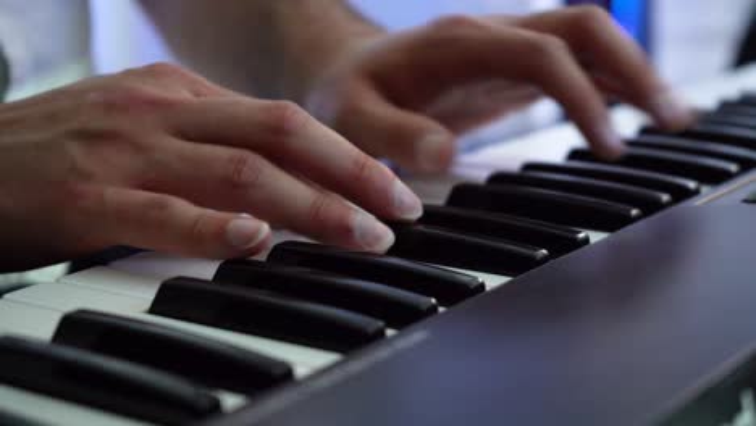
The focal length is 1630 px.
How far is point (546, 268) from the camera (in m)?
0.628
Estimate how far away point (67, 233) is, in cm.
66.4
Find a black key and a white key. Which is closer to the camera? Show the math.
Black key: pixel (172, 352), depth ≈ 53.5 cm
White key: pixel (141, 307), depth ≈ 59.9 cm
Comparison: 53.5 < 59.9
Closer: black key
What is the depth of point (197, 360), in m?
0.528
